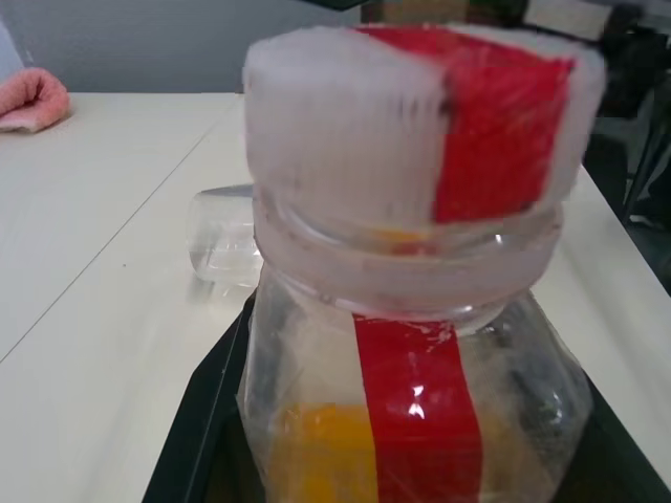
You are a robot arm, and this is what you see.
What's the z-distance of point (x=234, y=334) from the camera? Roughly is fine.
around 3 inches

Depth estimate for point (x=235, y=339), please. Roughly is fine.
around 3 inches

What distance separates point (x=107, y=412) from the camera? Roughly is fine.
around 8 inches

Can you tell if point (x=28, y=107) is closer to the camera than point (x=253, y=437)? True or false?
false

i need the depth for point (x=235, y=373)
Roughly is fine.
around 3 inches

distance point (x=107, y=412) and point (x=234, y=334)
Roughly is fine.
around 7 inches

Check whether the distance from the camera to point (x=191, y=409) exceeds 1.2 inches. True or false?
true

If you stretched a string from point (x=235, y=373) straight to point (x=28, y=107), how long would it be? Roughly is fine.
around 24 inches

